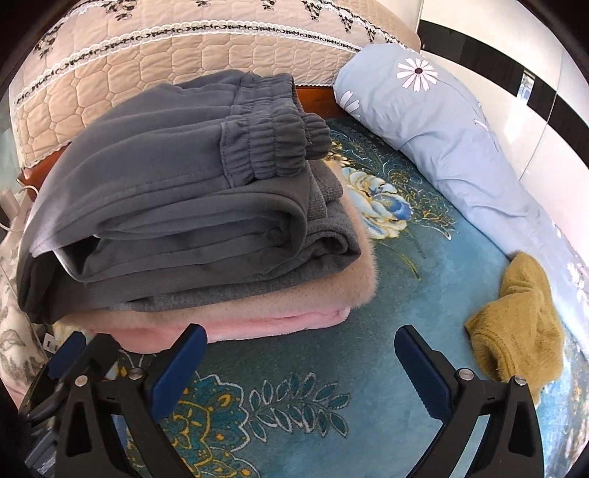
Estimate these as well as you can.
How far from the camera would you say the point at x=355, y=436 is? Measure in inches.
Close to 6.1in.
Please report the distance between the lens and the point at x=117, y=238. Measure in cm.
Roughly 10.0cm.
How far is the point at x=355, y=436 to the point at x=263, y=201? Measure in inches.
My estimate is 8.0in.
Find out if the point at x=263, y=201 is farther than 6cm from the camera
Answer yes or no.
yes
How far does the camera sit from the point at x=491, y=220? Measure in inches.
Maybe 15.0in.
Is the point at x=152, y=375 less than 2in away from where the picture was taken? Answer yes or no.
no
